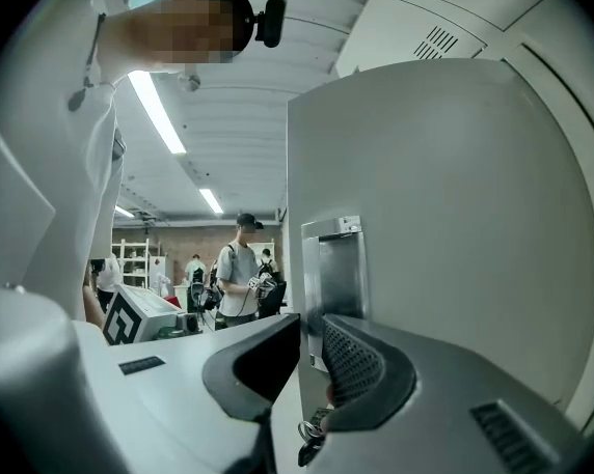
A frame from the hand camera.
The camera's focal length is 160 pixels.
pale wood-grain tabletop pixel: No pale wood-grain tabletop in this image.
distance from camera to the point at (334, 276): 0.11 meters.
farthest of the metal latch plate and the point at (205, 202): The point at (205, 202).
